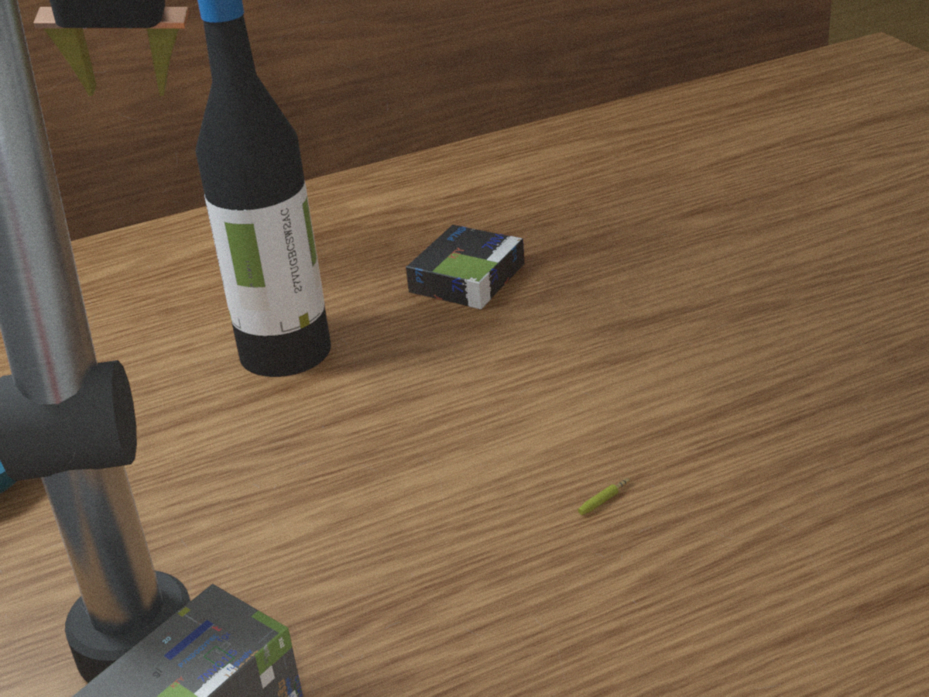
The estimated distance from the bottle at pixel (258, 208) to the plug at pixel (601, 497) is 0.326 m.
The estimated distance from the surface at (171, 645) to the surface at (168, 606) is 0.081 m.
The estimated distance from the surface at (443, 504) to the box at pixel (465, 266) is 0.278 m.
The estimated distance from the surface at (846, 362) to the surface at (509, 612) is 0.360 m.
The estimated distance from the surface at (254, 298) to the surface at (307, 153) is 0.477 m.
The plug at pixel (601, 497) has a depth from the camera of 0.856 m.
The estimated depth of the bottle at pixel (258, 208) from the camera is 0.932 m.
